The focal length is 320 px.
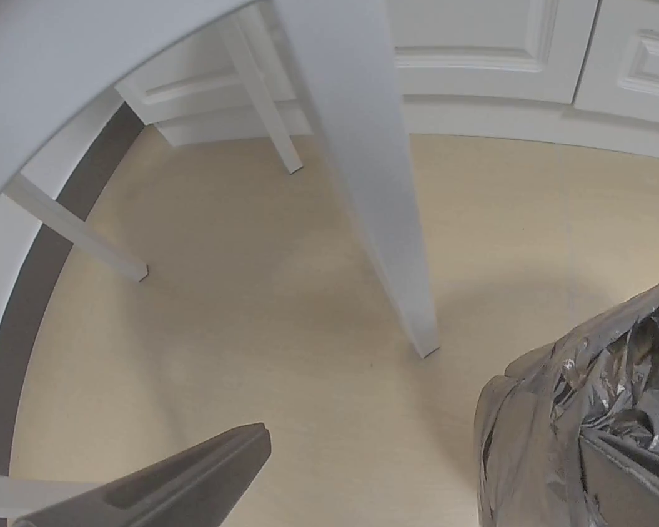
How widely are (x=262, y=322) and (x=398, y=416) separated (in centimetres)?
21.3

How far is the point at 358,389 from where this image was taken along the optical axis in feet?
1.150

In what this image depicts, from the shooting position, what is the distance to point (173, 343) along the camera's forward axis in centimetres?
46.9

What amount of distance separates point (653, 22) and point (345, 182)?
424 millimetres

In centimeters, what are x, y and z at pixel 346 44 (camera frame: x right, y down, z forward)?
(0.2, -5.1, 6.7)

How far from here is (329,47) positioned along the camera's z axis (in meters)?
0.067

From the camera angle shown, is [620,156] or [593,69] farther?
[620,156]

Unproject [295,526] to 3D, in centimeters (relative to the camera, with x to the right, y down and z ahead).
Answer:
(-5.4, 28.9, 30.3)

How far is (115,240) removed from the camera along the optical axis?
25.12 inches

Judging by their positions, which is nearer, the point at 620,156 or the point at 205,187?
the point at 620,156

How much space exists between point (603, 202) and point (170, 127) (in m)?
0.819

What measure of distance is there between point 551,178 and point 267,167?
47.0 centimetres

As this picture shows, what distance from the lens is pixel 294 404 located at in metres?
0.368

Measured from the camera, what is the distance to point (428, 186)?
44.8cm

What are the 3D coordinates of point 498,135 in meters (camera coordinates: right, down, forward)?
(0.257, -0.207, 0.442)

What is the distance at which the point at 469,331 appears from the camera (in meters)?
0.336

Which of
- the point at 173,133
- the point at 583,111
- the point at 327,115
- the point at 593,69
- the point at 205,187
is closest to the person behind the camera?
the point at 327,115

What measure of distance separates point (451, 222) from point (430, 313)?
8.51 inches

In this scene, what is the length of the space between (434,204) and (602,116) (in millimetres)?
286

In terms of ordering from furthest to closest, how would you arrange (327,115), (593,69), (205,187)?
(205,187)
(593,69)
(327,115)

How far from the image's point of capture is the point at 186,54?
1.510 ft

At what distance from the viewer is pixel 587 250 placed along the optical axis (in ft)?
1.060

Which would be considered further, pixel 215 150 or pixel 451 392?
pixel 215 150
